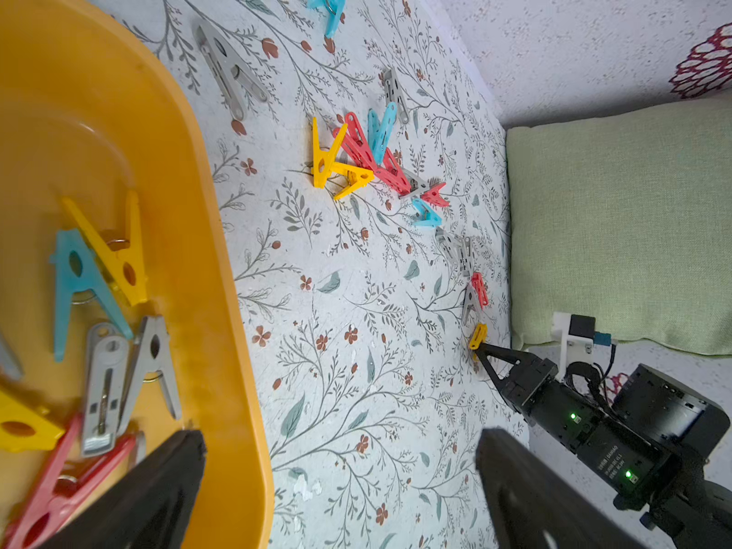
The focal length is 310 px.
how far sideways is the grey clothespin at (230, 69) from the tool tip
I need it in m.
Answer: The horizontal offset in the image from the tool tip to the grey clothespin at (230, 69) is 0.083 m left.
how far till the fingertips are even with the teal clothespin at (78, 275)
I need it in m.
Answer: Looking down the gripper's axis, the fingertips are behind the teal clothespin at (78, 275) by 0.068 m.
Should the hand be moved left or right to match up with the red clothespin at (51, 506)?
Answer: In the photo, the red clothespin at (51, 506) is found to the left of the gripper.
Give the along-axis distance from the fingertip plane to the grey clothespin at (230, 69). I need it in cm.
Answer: Looking down the gripper's axis, the fingertips are behind the grey clothespin at (230, 69) by 19.5 cm.
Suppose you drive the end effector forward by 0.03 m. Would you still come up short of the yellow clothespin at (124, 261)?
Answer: Yes
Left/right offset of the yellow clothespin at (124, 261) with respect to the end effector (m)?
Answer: I need to move sideways to line up with the yellow clothespin at (124, 261), and the move is 0.115 m left.
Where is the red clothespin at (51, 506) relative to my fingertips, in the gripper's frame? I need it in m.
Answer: The fingertips will meet the red clothespin at (51, 506) after a gripper-frame move of 0.128 m left, 0.057 m down and 0.013 m forward.
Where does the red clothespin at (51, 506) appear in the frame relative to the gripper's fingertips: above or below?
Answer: In the frame, the red clothespin at (51, 506) is below the gripper's fingertips.
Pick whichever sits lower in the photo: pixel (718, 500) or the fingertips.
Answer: In the photo, pixel (718, 500) appears lower than the fingertips.
